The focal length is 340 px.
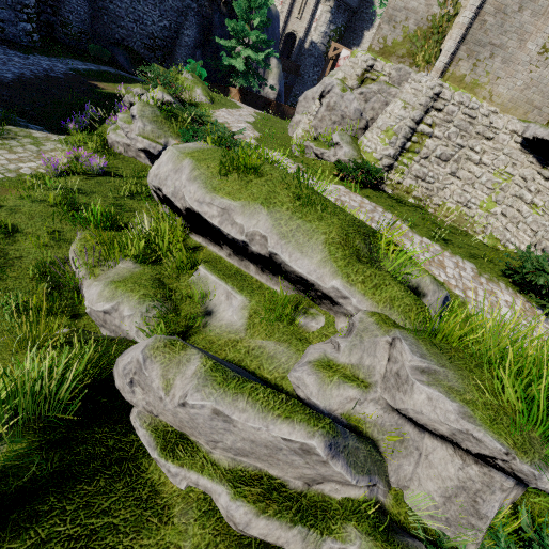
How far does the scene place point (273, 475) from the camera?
10.5 ft

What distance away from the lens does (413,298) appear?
4.66 m

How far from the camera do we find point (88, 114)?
15.6 m

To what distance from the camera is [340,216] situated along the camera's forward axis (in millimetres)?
5696

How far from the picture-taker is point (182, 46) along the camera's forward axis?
29.7m

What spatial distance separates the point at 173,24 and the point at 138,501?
118ft

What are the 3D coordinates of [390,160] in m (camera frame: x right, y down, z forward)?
(4.76, -4.63, 13.56)

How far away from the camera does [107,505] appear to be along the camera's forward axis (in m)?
2.93

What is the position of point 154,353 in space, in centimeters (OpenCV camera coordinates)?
(-113, 75, 337)

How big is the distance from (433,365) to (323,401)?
4.21 feet

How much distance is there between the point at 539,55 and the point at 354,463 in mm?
15710

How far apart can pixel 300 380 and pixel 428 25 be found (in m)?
17.5

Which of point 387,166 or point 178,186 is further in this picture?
point 387,166

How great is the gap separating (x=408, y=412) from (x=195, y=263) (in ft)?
15.7

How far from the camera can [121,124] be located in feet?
40.2

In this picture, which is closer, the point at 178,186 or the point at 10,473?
the point at 10,473

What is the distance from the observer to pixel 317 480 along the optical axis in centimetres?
317

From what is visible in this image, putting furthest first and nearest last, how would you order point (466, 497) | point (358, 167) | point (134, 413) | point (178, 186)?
1. point (358, 167)
2. point (178, 186)
3. point (134, 413)
4. point (466, 497)

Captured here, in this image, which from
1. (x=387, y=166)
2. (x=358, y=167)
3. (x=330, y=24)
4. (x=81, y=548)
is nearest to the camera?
(x=81, y=548)

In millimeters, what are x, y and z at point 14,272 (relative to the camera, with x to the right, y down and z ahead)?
(-5259, -34, 7382)

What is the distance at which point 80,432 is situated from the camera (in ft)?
11.5

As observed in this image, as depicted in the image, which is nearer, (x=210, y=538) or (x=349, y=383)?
(x=210, y=538)

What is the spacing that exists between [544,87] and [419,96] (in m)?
4.55
